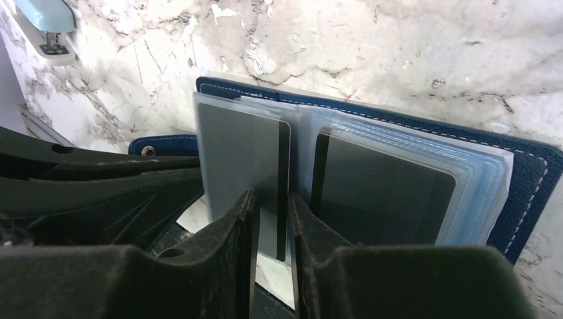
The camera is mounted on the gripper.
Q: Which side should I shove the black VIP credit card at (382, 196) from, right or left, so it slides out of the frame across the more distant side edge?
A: right
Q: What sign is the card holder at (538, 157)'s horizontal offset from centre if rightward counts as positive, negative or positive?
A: positive
